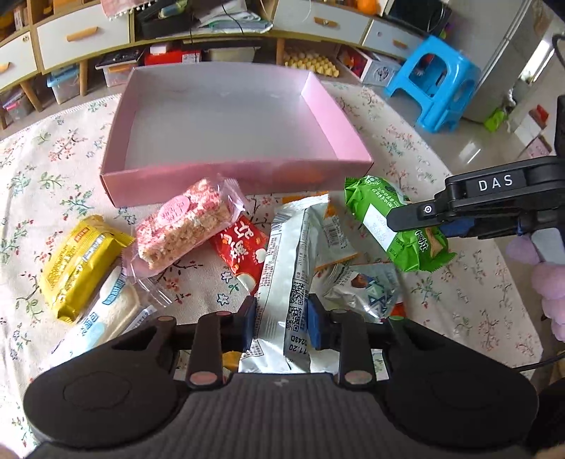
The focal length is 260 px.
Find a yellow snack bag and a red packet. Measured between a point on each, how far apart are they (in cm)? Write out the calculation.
Yellow snack bag: at (79, 263), depth ≈ 11.5 cm
Red packet: at (242, 244), depth ≈ 14.8 cm
Gap across the image ≈ 9.1 cm
Depth gap = 14.8 - 11.5 = 3.3 cm
Distance = √(gap across the image² + depth gap²) = √(9.1² + 3.3²) = 9.7 cm
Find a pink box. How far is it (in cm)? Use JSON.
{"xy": [260, 125], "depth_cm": 23.3}
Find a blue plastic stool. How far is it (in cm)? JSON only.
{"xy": [444, 87], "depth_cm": 71.3}
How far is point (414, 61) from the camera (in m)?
0.77
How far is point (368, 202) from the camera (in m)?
0.18
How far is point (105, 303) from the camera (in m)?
0.11
